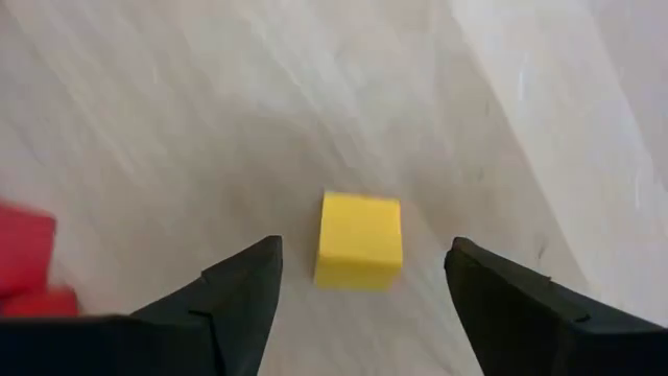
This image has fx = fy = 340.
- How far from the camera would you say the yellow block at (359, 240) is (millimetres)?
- It's about 125 millimetres away.
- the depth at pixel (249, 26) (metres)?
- Roughly 0.129 metres from the viewpoint.
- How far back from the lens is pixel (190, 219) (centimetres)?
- 13.8 centimetres, roughly.
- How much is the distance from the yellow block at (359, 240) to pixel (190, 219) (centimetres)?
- About 7.0 centimetres, straight-line.
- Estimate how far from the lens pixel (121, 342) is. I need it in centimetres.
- Looks like 3.6 centimetres.
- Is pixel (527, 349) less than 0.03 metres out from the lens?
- No.
